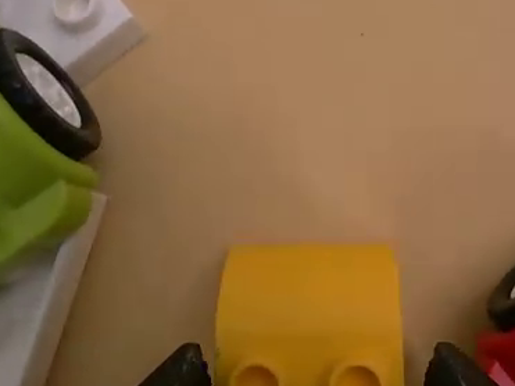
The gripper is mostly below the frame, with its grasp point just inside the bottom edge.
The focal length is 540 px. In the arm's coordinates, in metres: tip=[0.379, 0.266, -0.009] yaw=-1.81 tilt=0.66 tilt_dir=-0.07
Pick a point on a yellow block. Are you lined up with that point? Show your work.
Yellow block: pixel (308, 311)
Where the gripper would land if lowered vertically: (314, 374)
Offset right in the image: about 0.000 m
Offset up in the image: about 0.011 m
Image right, in the arm's axes = (cos(yaw), sin(yaw)) = (cos(-1.81), sin(-1.81)) = (-0.237, -0.972)
Image up, in the arm's axes = (-sin(yaw), cos(yaw)) = (0.972, -0.237)
Move = offset right * image right + offset up * image up = 0.000 * (-0.237, -0.972) + 0.011 * (0.972, -0.237) = (0.011, -0.003) m
Target = tip + move = (0.379, 0.266) + (0.011, -0.003) = (0.390, 0.263) m
Distance to move = sqrt(0.011^2 + (-0.003)^2) = 0.011 m
Lined up (within 0.02 m)? 0.011 < 0.02, so yes
